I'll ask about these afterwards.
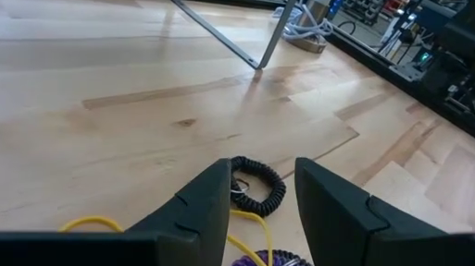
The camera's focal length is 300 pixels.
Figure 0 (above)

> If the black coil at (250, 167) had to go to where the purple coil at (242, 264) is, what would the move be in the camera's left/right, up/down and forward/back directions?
left: 0.007 metres, down: 0.040 metres and back: 0.070 metres
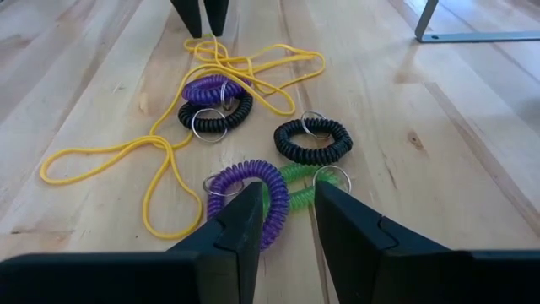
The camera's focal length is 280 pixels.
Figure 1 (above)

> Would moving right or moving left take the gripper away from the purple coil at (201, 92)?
right
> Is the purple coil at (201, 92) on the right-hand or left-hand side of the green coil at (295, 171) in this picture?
left
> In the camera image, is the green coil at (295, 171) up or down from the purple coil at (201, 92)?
down
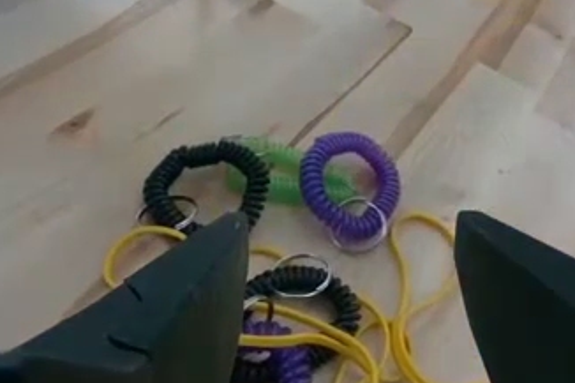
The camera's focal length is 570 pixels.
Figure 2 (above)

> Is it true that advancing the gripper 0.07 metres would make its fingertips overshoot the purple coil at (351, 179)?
no
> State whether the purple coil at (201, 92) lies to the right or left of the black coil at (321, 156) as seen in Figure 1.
left
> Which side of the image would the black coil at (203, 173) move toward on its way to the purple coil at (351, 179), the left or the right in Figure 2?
right
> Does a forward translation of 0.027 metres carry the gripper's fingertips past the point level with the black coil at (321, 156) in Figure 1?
no
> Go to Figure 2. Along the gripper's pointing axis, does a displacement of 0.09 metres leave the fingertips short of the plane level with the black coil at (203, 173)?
yes
